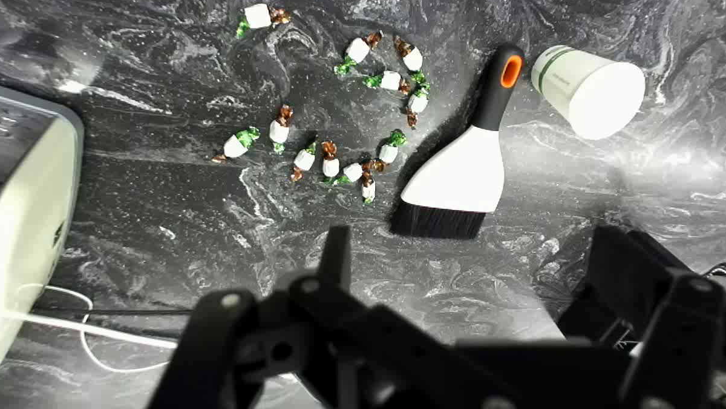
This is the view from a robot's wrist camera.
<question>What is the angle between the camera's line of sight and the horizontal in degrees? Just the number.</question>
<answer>52</answer>
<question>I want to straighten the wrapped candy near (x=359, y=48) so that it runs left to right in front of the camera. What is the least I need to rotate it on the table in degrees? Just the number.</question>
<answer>42</answer>
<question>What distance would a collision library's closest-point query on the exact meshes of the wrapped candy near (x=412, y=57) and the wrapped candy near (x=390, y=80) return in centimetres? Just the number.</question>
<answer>1.3</answer>
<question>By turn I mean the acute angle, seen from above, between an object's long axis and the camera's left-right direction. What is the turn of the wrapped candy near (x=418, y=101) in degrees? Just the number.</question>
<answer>74</answer>
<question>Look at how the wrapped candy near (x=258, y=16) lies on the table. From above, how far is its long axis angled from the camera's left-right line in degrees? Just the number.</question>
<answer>17</answer>
